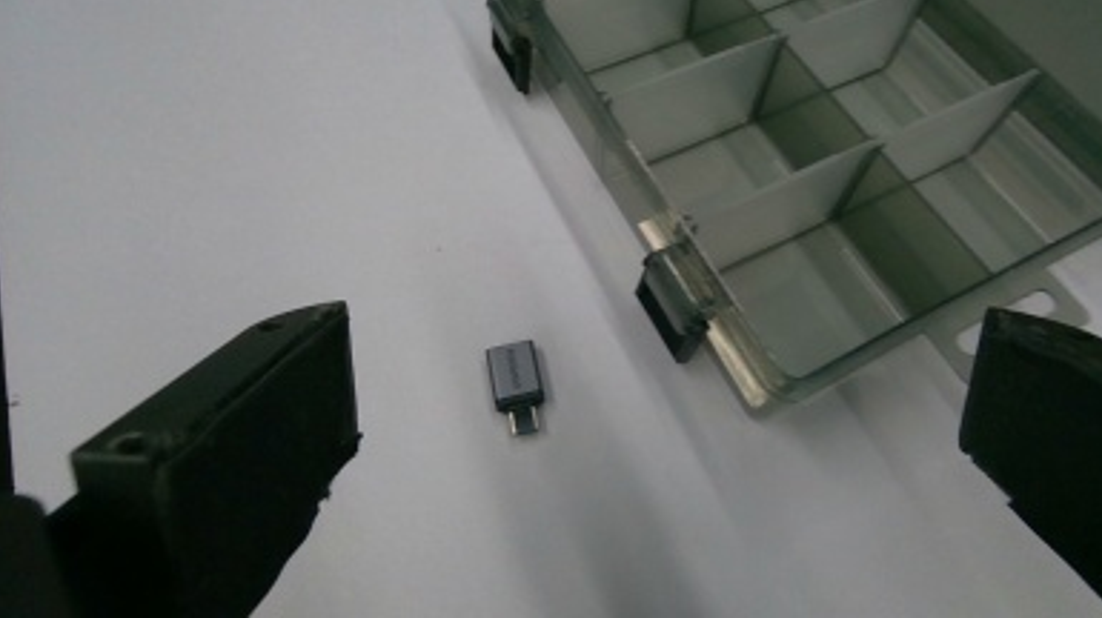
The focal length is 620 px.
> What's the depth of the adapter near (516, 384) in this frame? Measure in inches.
7.1in.
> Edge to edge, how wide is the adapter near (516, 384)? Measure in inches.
0.5in.
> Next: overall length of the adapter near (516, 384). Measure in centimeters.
2.6cm.
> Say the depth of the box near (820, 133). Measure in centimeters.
19.8cm.
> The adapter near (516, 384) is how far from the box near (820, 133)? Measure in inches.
4.8in.
